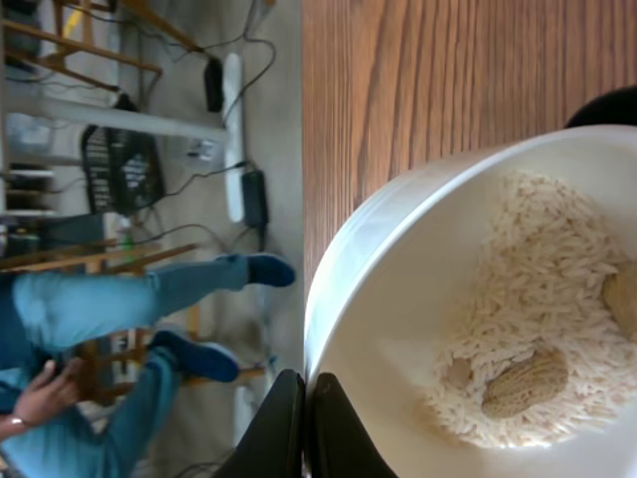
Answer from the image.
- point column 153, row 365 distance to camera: 131.5 centimeters.
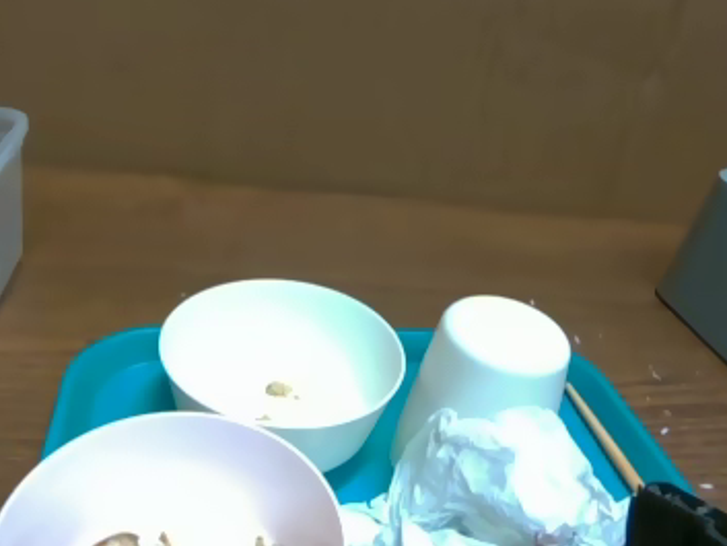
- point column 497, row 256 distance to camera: 55.9 centimeters.
